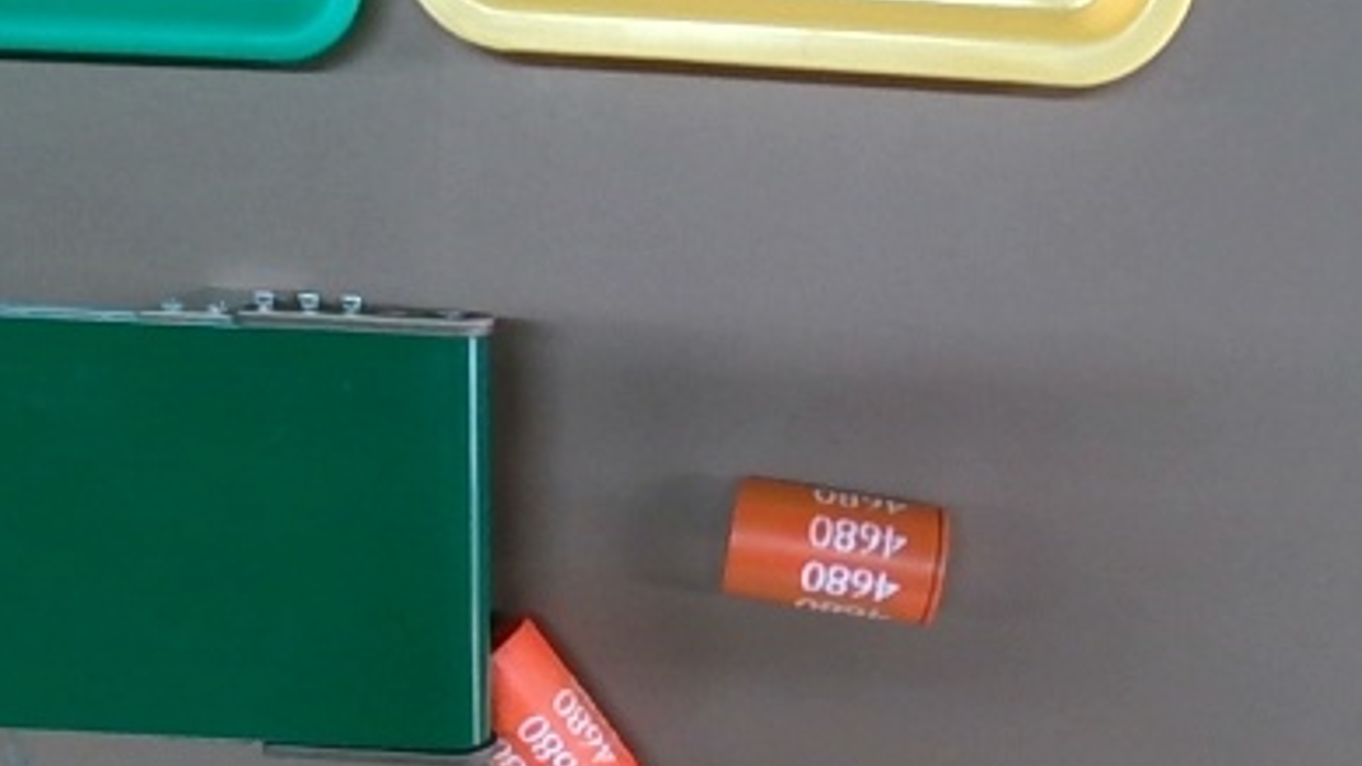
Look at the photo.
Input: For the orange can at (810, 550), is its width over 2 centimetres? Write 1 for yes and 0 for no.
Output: 1
